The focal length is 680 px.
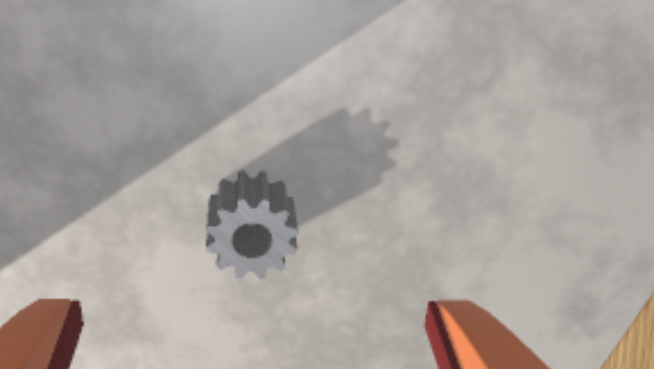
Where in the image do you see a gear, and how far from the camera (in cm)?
[252, 238], 23.1 cm

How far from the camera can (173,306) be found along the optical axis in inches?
9.90

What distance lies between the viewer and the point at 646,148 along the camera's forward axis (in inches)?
9.60

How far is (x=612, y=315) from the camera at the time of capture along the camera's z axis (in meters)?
0.275

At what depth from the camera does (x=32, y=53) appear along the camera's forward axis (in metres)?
0.203

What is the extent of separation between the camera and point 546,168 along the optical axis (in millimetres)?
243
